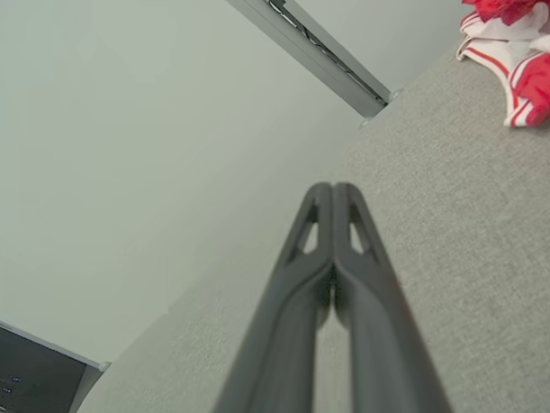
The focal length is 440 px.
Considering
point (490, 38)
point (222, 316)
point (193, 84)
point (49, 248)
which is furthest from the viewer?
point (49, 248)

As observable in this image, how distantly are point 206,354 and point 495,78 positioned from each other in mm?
349

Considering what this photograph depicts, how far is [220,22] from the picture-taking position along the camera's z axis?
2.224 ft

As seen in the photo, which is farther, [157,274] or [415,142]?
[157,274]

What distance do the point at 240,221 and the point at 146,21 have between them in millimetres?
404

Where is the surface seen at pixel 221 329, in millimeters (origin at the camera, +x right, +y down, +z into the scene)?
(-50, 116, 444)

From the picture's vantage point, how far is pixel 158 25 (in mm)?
690

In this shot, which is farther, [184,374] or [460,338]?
[184,374]

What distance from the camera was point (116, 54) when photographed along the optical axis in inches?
28.58

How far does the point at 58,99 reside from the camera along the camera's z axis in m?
0.79

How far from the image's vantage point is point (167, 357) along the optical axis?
21.58 inches

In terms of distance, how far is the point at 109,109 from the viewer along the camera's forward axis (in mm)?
790

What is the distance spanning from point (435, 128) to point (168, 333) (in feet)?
1.47

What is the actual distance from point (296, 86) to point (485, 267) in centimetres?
57.0

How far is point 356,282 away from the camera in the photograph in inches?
2.92

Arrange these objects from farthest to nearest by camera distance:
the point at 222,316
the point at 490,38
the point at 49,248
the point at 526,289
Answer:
1. the point at 49,248
2. the point at 222,316
3. the point at 490,38
4. the point at 526,289

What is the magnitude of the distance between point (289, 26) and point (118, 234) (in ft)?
1.84

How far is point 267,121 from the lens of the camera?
77.0 cm

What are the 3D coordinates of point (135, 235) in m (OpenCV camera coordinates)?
(-0.284, 0.057, 0.967)

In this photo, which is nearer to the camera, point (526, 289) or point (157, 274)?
point (526, 289)

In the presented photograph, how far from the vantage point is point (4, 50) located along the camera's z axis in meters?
0.74

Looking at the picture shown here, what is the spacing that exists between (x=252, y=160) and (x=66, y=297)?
597 mm

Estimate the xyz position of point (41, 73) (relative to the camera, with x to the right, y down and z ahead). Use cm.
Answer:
(-37.8, -21.9, 76.0)
